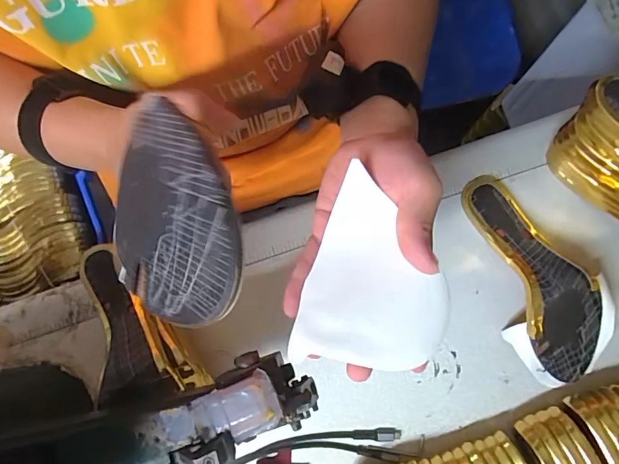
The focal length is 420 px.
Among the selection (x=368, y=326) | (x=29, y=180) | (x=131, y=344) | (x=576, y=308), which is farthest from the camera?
(x=29, y=180)

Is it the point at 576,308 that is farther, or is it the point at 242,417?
the point at 576,308

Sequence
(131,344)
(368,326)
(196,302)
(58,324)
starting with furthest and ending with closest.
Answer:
(58,324), (131,344), (368,326), (196,302)

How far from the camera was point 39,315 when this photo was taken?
19.09 inches

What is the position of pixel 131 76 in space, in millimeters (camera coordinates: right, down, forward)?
(-152, -133, 356)

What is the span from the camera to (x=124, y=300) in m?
0.418

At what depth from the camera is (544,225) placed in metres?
0.470

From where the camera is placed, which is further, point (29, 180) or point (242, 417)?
point (29, 180)

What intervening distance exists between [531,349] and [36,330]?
1.814 feet

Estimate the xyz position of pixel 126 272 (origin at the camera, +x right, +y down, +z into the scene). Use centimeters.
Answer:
(-8.3, 1.9, 18.9)

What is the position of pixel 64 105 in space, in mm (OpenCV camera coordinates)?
(-190, -98, 322)

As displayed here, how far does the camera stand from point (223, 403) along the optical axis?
0.935ft

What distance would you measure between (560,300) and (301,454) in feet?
1.030

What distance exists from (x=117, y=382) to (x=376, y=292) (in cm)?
25.5

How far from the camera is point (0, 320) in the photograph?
0.487 meters

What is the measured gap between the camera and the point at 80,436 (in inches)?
11.90

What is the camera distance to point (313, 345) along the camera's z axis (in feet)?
0.875

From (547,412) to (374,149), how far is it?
33.8 cm

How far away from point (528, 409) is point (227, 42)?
475mm

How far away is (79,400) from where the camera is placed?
0.453 m

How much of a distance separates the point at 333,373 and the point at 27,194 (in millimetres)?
684

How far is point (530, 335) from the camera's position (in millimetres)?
429
